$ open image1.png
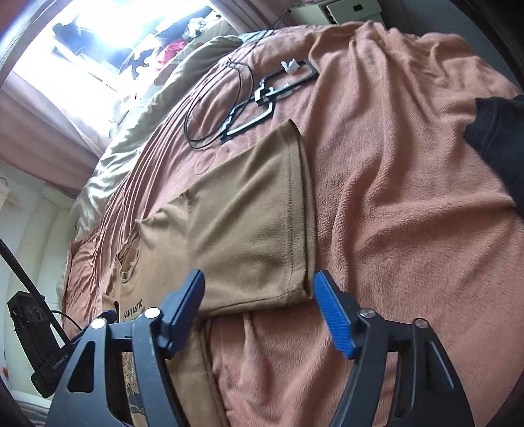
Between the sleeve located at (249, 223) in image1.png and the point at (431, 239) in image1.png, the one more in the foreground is the point at (431, 239) in image1.png.
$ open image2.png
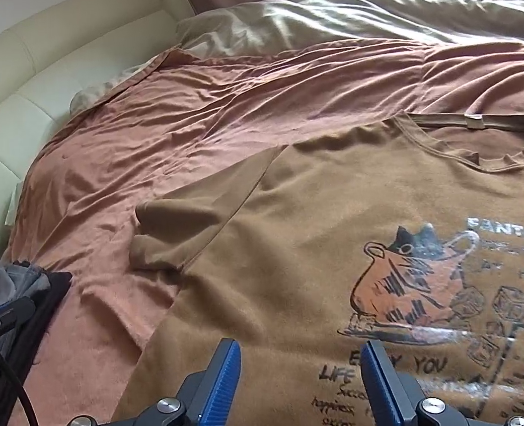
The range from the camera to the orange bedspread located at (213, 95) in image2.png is 716 mm.
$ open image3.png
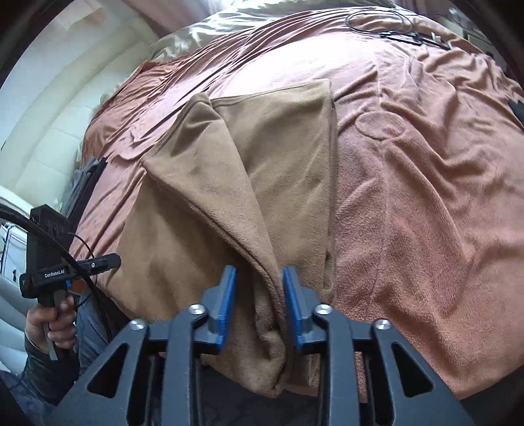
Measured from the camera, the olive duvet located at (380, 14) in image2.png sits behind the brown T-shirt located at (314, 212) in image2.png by 429 mm.
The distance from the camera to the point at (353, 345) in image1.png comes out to 65 mm.
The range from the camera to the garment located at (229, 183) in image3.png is 168 mm.
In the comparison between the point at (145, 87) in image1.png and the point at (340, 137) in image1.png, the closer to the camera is the point at (340, 137) in image1.png.
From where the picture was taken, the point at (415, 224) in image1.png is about 115 mm away.
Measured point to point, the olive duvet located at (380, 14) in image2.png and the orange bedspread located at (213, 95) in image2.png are 492 mm apart.
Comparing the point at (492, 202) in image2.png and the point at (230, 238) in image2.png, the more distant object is the point at (230, 238) in image2.png.
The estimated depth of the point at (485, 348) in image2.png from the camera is 147 mm.
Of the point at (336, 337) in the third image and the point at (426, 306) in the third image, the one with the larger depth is the point at (426, 306) in the third image.
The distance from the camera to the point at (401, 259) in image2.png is 226 mm.
